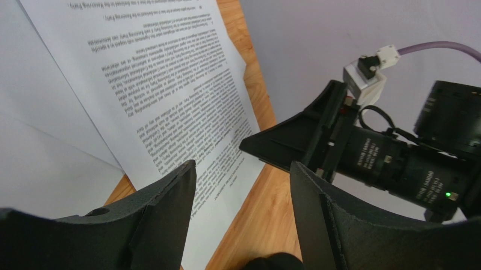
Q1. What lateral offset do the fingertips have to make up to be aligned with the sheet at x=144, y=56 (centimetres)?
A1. left by 7.7

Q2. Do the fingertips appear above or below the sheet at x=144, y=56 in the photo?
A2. below

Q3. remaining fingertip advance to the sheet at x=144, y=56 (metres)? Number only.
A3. 0.088

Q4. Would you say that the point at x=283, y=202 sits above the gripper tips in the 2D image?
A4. no

